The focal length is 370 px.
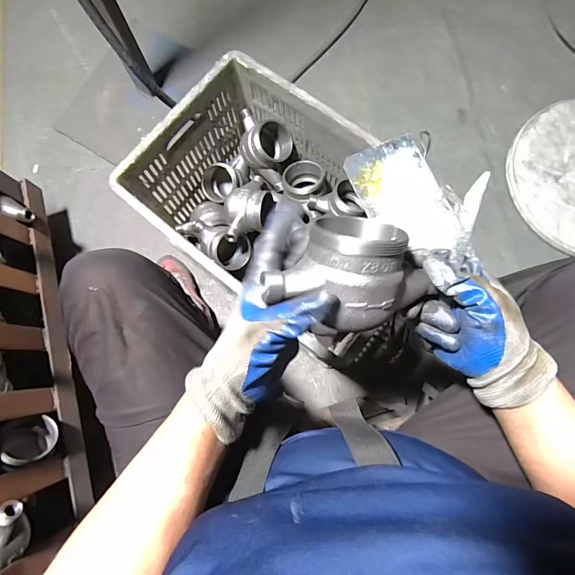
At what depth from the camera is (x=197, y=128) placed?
675mm

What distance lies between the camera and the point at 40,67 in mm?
907

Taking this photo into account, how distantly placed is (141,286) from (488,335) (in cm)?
32.2

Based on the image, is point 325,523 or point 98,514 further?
point 98,514

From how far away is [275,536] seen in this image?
7.80 inches

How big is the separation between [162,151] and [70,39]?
567mm

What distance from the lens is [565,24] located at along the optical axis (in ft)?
3.255

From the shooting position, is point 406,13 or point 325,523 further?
point 406,13

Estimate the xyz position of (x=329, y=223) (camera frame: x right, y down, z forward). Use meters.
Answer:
(0.035, -0.053, 0.310)

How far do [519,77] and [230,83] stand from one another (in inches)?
27.89

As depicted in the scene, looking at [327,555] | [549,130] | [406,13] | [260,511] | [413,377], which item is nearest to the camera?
[327,555]

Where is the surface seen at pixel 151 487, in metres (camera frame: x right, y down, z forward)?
(-0.104, 0.152, 0.285)

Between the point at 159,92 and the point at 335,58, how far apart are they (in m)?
0.461

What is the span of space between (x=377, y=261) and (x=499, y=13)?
1.033 metres

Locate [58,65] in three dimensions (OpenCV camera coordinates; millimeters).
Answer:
(-558, -540, 910)

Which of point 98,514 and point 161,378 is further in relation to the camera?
point 161,378

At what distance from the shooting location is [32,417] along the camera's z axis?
0.603m

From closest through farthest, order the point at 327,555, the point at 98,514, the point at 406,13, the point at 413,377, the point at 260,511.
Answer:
the point at 327,555, the point at 260,511, the point at 98,514, the point at 413,377, the point at 406,13

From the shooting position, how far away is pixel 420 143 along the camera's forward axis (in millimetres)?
867

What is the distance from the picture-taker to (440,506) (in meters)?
0.217

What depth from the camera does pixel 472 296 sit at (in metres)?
0.310

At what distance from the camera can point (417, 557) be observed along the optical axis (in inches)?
7.37

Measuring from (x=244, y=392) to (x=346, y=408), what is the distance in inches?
6.03
